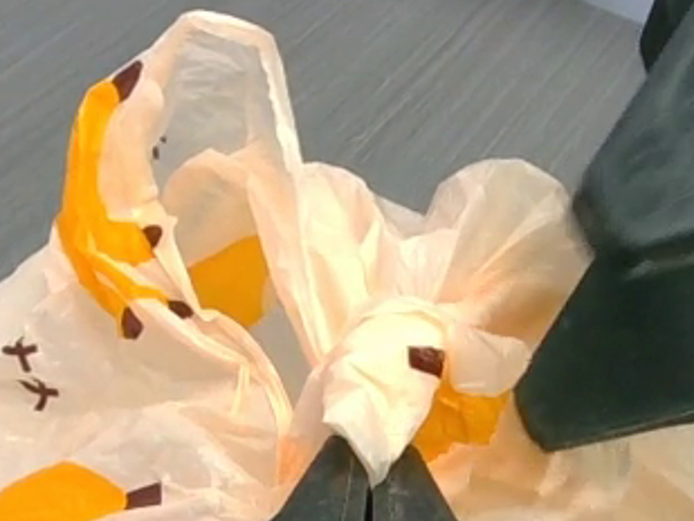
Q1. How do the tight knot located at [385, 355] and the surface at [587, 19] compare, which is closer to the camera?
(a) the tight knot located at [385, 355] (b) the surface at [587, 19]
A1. a

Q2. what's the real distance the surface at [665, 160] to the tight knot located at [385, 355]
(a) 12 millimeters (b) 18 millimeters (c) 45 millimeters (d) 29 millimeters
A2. c

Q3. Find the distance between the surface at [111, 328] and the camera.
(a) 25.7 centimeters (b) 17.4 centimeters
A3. b

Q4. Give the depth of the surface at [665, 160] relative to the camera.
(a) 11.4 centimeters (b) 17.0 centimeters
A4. a

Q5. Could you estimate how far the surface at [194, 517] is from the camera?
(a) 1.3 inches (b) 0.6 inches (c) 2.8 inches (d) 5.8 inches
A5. d

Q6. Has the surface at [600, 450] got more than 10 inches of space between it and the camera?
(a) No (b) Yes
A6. a

